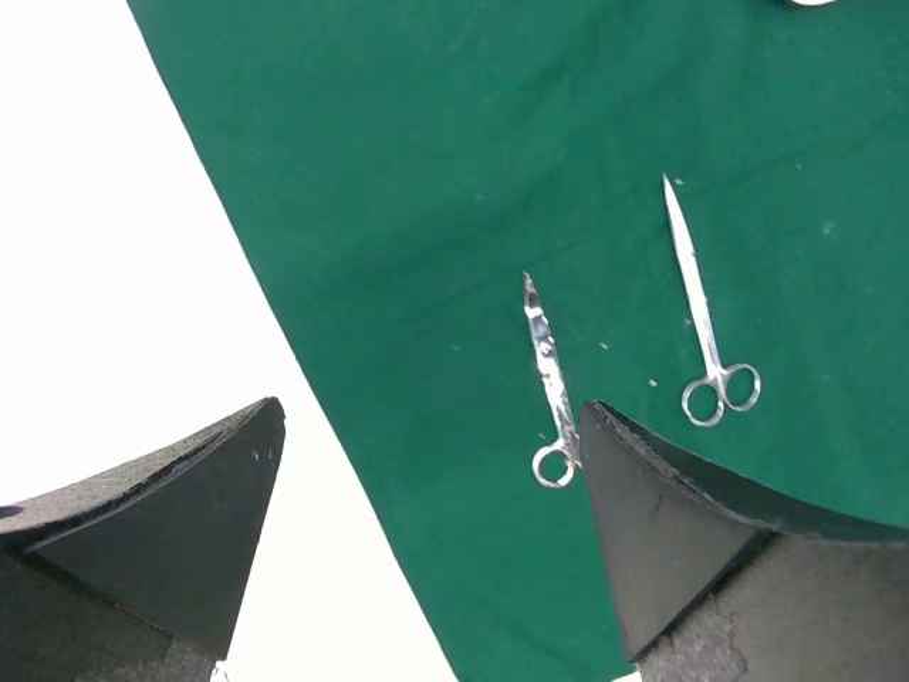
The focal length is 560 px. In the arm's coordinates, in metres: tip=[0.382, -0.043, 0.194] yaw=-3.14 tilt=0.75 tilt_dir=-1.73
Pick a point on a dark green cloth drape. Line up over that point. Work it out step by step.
Dark green cloth drape: pixel (405, 152)
Going straight down, the gripper lands at: (402, 331)
Gap right in the picture: about 0.002 m
Gap up in the picture: about 0.100 m
Picture right, in the arm's axes = (cos(yaw), sin(yaw)) = (cos(-3.14), sin(-3.14)) = (-1.000, -0.002)
Picture up, in the arm's axes = (-sin(yaw), cos(yaw)) = (0.002, -1.000)
Move = gap right * picture right + gap up * picture up = 0.002 * (-1.000, -0.002) + 0.100 * (0.002, -1.000) = (-0.002, -0.100) m
New position = tip + move = (0.382, -0.043) + (-0.002, -0.100) = (0.380, -0.143) m
Length of the move = sqrt((-0.002)^2 + (-0.100)^2) = 0.100 m
Lined up to begin with (within 0.02 m)? 0.100 >= 0.02, so no
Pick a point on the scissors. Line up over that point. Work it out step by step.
Scissors: pixel (717, 375)
Going straight down, the gripper lands at: (402, 331)
Gap right in the picture: about 0.202 m
Gap up in the picture: about -0.029 m
Picture right, in the arm's axes = (cos(yaw), sin(yaw)) = (cos(-3.14), sin(-3.14)) = (-1.000, -0.002)
Picture up, in the arm's axes = (-sin(yaw), cos(yaw)) = (0.002, -1.000)
Move = gap right * picture right + gap up * picture up = 0.202 * (-1.000, -0.002) + (-0.029) * (0.002, -1.000) = (-0.202, 0.029) m
New position = tip + move = (0.382, -0.043) + (-0.202, 0.029) = (0.180, -0.014) m
Length of the move = sqrt((-0.202)^2 + 0.029^2) = 0.204 m
Lined up to begin with (within 0.02 m)? 0.204 >= 0.02, so no
